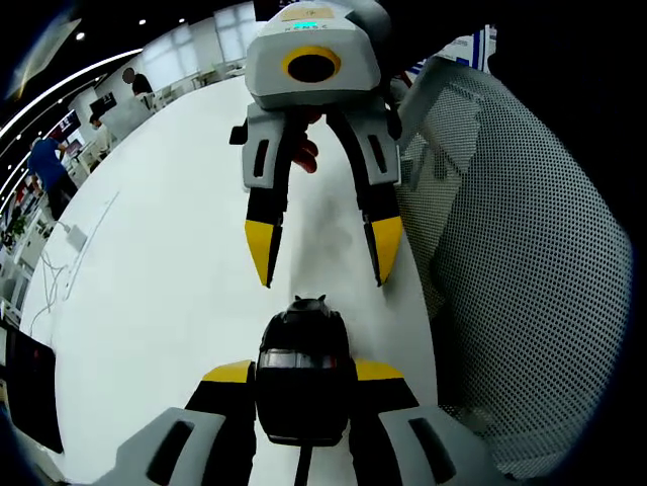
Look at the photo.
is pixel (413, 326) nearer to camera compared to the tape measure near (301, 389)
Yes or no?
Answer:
no
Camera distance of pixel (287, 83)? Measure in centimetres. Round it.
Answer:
Estimated at 9 cm.
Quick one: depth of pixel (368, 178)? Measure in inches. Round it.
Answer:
About 5 in from the camera.
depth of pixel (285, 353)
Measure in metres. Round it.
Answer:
The depth is 0.08 m.
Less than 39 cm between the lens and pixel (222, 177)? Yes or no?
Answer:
yes
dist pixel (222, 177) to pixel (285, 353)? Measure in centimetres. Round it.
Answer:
Looks like 31 cm.
